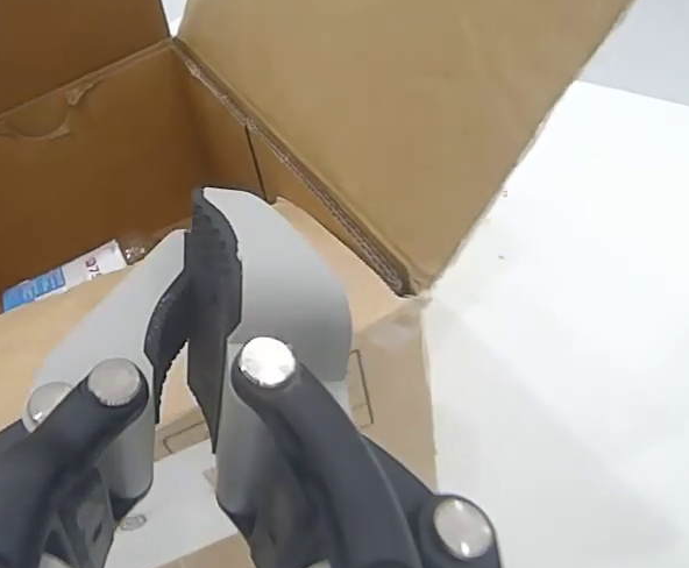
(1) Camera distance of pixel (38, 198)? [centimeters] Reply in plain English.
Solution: The z-distance from the camera to pixel (38, 198) is 38.1 centimeters.
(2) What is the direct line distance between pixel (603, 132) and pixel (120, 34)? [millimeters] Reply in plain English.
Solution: Straight-line distance, pixel (603, 132) to pixel (120, 34): 375 millimeters.
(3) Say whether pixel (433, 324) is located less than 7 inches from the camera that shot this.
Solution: Nope.
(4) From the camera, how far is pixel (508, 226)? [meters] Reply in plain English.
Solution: From where the picture was taken, pixel (508, 226) is about 0.426 meters away.
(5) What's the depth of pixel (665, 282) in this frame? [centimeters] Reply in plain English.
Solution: The z-distance from the camera to pixel (665, 282) is 37.9 centimeters.
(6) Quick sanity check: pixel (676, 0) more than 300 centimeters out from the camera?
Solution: Nope.
